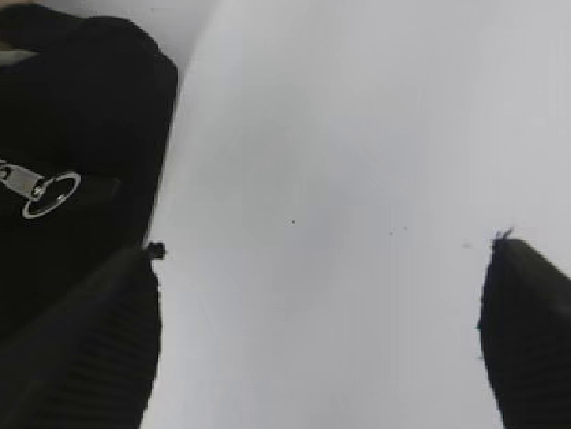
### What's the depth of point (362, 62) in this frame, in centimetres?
39.7 cm

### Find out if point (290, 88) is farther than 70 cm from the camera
no

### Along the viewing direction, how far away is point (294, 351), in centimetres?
40.5 cm

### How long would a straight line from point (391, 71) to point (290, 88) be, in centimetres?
6.3 cm

